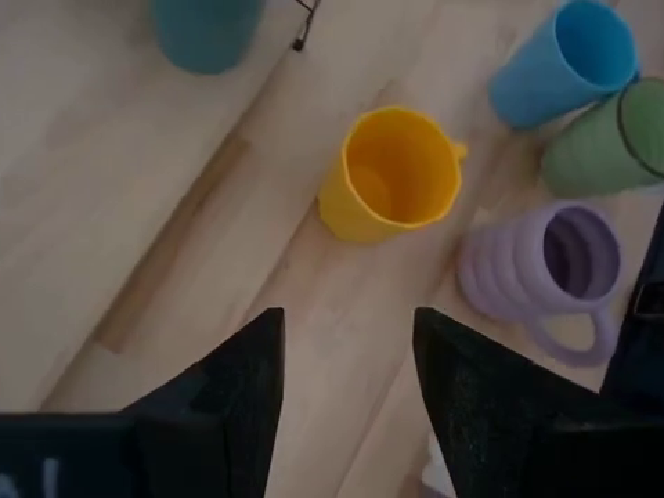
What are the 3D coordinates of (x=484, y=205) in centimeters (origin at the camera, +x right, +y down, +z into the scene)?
(14.9, -4.3, 44.5)

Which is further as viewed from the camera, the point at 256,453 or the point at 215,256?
the point at 215,256

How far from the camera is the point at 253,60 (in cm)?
34.9

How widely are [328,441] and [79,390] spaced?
0.193m

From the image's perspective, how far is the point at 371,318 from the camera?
1.277 feet

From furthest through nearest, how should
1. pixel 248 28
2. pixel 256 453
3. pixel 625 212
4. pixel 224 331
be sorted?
1. pixel 625 212
2. pixel 224 331
3. pixel 248 28
4. pixel 256 453

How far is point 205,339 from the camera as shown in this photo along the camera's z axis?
1.132 ft

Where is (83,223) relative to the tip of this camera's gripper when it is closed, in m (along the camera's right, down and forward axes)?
(-0.172, -0.037, 0.182)

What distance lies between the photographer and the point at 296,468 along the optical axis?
1.144 feet

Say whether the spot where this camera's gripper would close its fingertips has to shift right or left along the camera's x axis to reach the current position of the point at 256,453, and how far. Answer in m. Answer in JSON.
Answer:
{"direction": "left", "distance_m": 0.019}

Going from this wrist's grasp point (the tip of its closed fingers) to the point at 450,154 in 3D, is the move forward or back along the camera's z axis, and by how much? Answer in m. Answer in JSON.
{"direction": "forward", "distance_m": 0.217}

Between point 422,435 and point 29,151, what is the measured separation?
37.1cm

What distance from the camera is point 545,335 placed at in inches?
15.61

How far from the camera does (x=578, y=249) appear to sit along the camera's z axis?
36.8 centimetres

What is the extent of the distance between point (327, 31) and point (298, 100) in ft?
0.263

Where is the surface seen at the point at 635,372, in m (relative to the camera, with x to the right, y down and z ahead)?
(0.298, 0.122, 0.447)

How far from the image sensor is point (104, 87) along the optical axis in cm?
31.2

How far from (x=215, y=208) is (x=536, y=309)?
26.5 cm

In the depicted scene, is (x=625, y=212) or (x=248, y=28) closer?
(x=248, y=28)

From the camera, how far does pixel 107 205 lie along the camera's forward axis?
298 millimetres

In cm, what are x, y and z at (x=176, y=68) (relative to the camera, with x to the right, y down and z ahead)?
(-11.6, -13.5, 32.9)

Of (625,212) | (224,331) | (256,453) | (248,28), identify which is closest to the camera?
(256,453)

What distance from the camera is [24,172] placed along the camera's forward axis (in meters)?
0.286

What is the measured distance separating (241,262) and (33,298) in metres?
0.147

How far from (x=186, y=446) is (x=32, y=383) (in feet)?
0.943

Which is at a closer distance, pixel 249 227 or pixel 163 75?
pixel 163 75

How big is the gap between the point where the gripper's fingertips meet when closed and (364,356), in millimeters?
281
